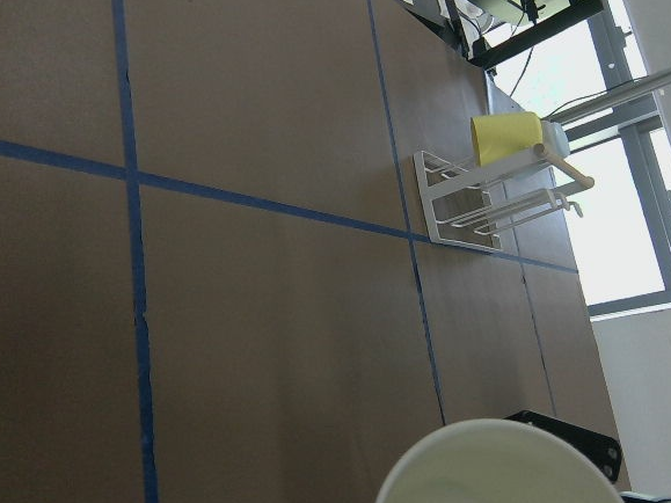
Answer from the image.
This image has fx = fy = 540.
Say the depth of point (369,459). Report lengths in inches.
I'd estimate 20.5 inches.
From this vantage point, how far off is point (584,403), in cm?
That's 109.5 centimeters.
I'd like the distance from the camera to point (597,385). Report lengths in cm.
Roughly 119.7 centimeters.
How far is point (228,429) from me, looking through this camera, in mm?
Point (228,429) sits about 401 millimeters away.
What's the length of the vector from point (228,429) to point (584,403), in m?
0.927 meters or so.
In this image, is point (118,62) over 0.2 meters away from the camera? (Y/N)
Y
